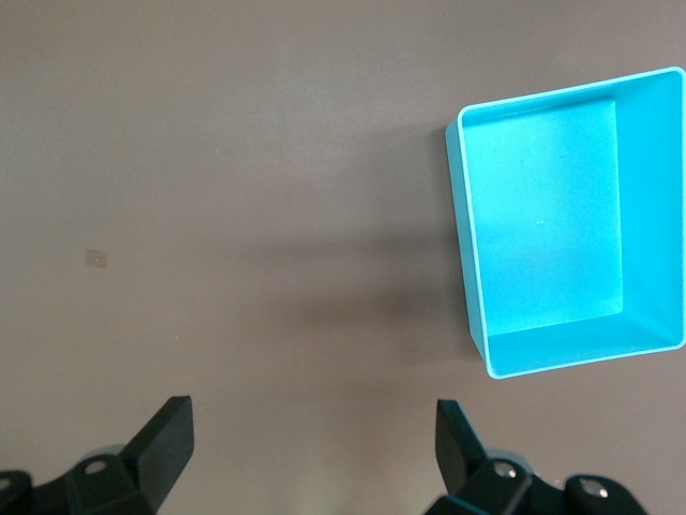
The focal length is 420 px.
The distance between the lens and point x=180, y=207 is 54.9 cm.
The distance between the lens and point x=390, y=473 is 62.9 cm.
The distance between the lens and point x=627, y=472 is 63.1 cm.
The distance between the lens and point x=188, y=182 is 54.3 cm.
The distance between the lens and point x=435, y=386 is 60.1 cm.
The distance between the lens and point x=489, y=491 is 9.7 cm.
